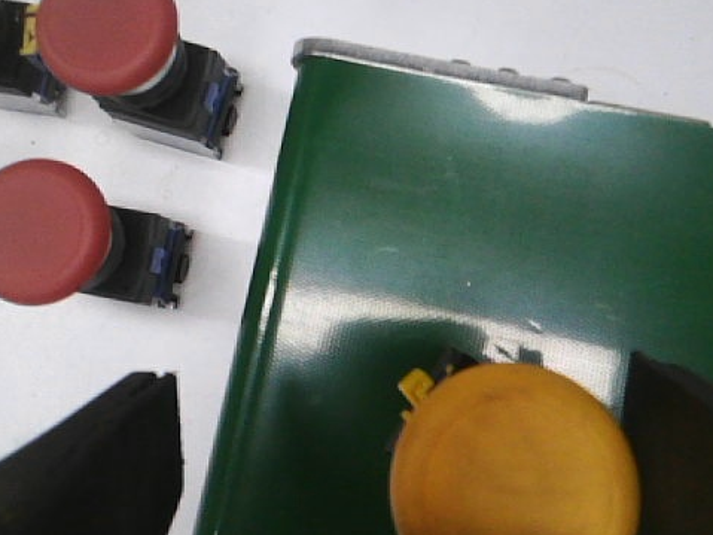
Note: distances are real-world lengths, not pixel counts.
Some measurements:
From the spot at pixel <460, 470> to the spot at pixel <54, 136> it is 22.1 cm.
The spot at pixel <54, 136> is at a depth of 27.5 cm.
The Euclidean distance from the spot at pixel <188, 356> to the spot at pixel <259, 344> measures 7.8 cm.
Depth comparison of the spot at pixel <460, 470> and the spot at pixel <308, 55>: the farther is the spot at pixel <308, 55>.
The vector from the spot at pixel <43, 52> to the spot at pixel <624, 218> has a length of 15.9 cm.
